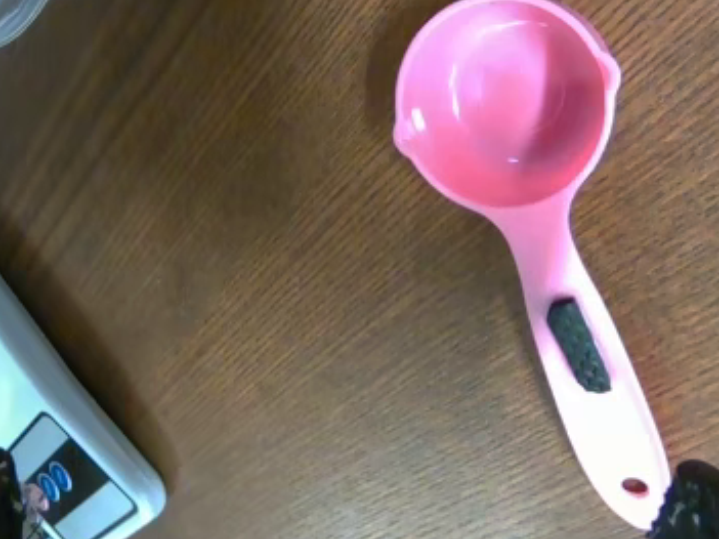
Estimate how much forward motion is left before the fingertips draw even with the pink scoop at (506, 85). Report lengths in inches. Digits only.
3.3

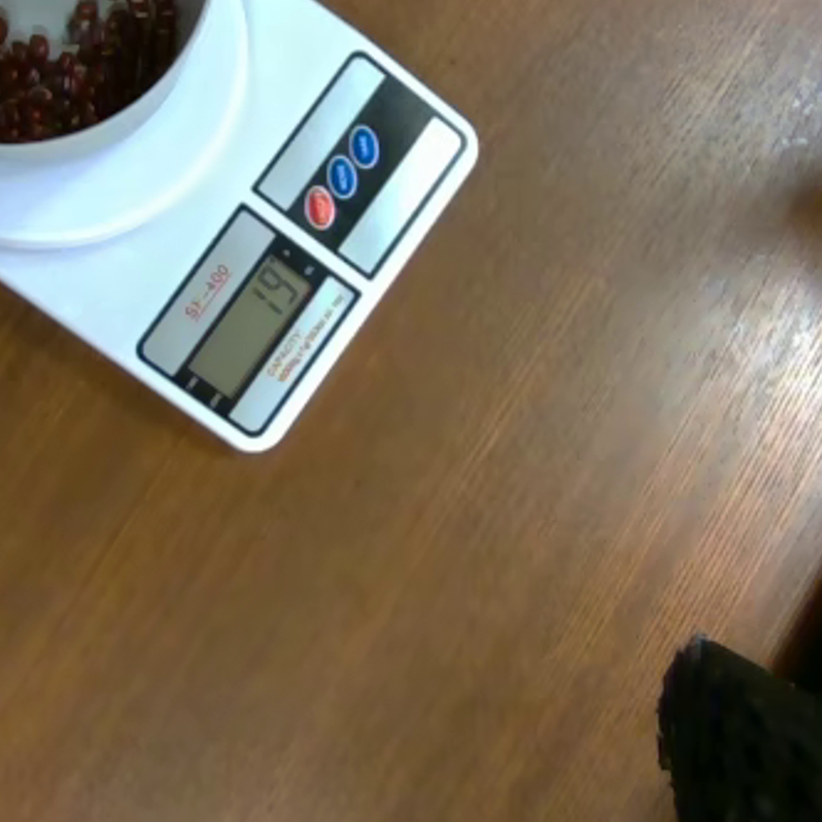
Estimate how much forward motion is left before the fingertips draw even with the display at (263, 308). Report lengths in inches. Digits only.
8.3

